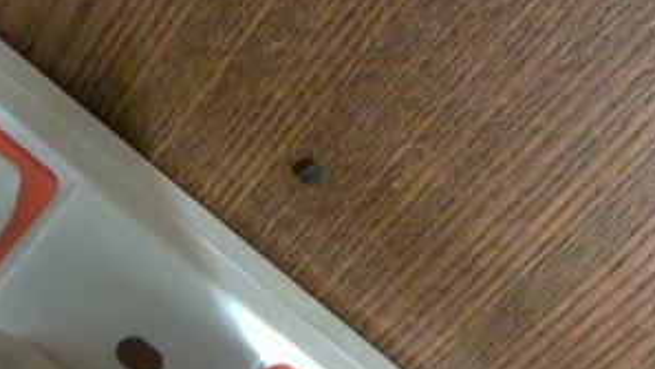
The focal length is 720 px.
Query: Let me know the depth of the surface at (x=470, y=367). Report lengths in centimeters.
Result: About 12.5 cm
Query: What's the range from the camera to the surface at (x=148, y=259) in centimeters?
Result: About 9.5 cm
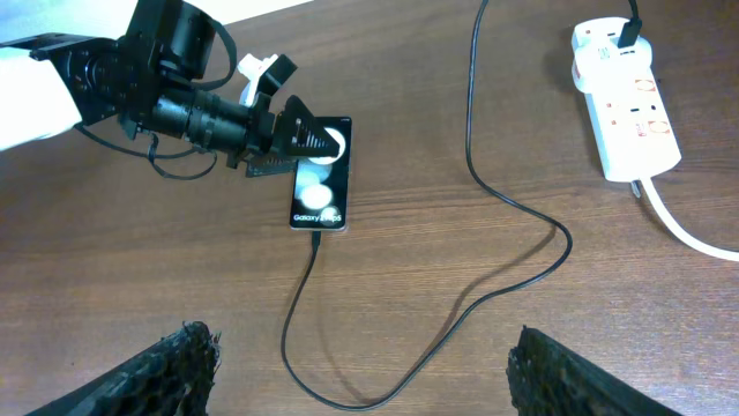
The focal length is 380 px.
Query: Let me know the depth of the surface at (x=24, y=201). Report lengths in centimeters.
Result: About 65.7 cm
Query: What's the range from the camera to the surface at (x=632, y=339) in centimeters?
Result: About 34.6 cm
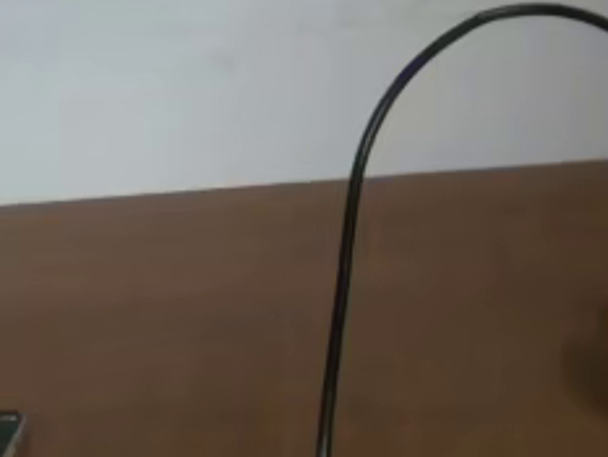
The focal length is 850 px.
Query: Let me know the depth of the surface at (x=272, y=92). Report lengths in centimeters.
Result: About 62.1 cm
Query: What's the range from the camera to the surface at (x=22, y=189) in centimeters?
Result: About 65.7 cm
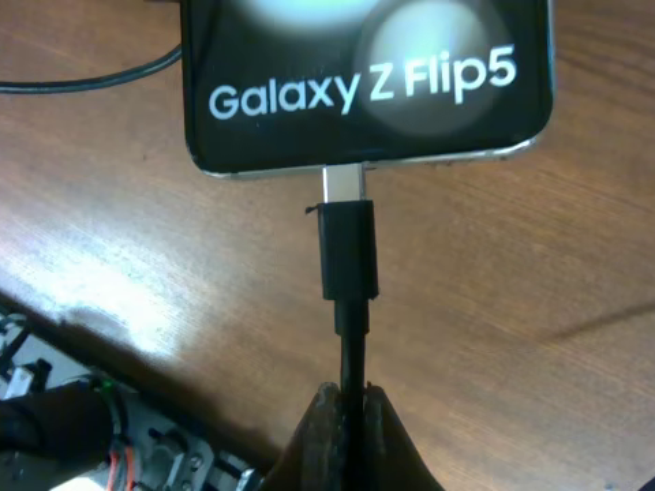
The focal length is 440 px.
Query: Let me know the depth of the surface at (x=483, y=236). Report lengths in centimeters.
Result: About 28.8 cm
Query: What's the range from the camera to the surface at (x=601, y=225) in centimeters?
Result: About 26.7 cm
